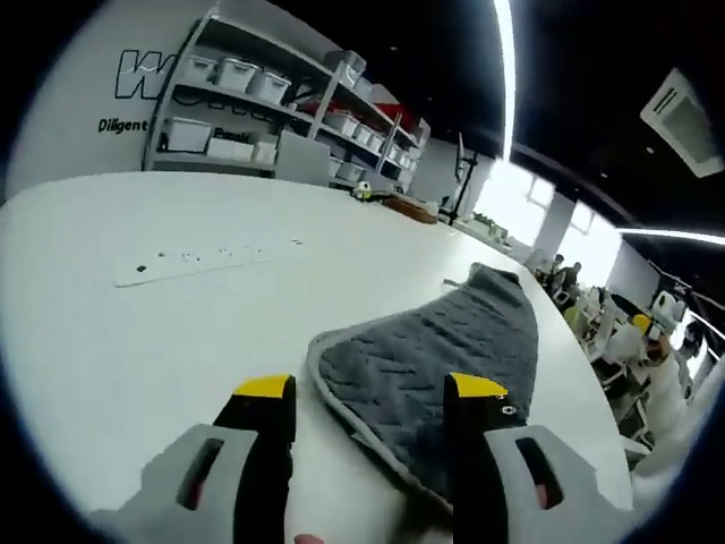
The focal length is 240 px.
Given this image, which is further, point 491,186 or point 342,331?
point 491,186

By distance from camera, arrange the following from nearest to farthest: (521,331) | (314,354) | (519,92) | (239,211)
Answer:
(314,354) → (521,331) → (239,211) → (519,92)

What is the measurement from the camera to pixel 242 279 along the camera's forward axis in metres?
0.22

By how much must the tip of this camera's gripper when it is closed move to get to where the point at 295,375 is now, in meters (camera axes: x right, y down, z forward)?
(-0.045, 0.018, 0.018)

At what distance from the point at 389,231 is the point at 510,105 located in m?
3.19

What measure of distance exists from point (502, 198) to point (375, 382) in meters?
6.28

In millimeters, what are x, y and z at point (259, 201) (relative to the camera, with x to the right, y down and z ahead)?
(-250, -163, 502)

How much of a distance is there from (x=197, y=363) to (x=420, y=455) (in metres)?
0.14

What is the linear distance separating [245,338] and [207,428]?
9.7cm

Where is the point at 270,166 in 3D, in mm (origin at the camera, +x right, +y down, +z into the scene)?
(-914, -990, 1966)

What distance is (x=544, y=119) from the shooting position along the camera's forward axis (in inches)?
100.07

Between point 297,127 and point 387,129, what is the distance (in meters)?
1.82

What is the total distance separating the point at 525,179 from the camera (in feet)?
15.56

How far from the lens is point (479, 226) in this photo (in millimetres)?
3303

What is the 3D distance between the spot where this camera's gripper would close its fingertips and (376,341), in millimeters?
64

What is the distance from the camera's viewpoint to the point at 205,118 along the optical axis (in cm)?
155.2

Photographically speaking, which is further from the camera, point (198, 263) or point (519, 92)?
point (519, 92)

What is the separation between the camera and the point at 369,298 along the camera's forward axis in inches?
10.93

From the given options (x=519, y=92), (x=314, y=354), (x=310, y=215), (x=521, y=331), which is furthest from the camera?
(x=519, y=92)

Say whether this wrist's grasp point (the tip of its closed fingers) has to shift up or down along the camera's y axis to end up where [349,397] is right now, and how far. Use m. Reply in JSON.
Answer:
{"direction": "down", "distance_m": 0.026}

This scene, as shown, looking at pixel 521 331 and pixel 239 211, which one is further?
pixel 239 211

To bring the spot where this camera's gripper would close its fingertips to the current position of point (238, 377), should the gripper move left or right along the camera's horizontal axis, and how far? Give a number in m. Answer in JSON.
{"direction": "left", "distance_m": 0.077}

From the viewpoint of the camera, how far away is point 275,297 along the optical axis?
0.698ft

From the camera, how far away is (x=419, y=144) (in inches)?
170.45

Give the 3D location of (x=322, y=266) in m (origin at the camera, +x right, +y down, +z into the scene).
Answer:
(-0.059, -0.006, 0.308)

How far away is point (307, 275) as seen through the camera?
0.893 ft

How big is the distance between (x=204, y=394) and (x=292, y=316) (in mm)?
107
